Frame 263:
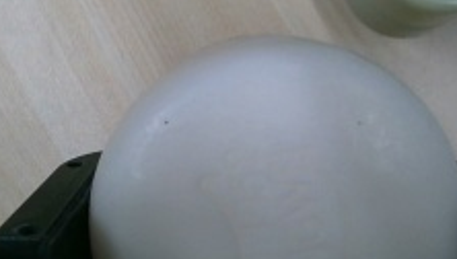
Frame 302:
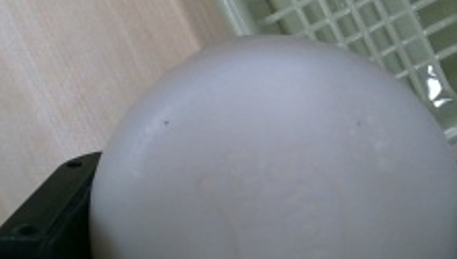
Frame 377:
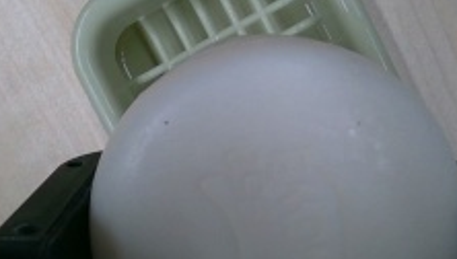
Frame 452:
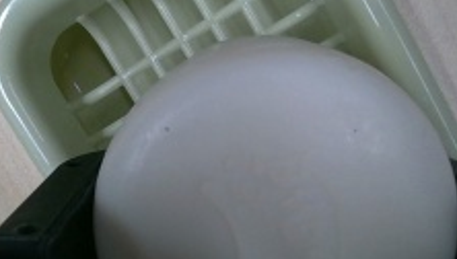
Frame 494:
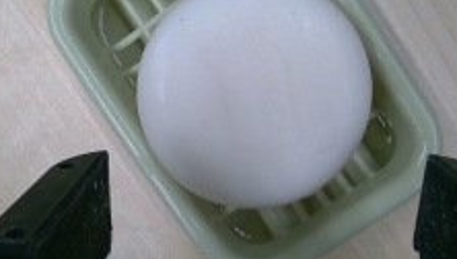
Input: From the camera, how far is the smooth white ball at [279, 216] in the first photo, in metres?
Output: 0.066 m
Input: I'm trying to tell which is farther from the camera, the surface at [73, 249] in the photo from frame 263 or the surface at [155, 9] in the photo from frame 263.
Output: the surface at [155, 9] in the photo from frame 263
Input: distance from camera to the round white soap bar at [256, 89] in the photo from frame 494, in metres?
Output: 0.118 m
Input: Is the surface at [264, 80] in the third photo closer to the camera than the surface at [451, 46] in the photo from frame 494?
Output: yes
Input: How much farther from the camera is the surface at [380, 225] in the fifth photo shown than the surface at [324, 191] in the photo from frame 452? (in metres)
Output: 0.105 m
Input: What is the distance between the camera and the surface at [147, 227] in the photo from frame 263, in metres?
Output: 0.069 m
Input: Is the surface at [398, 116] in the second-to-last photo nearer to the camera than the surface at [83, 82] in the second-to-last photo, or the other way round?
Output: the surface at [398, 116] in the second-to-last photo
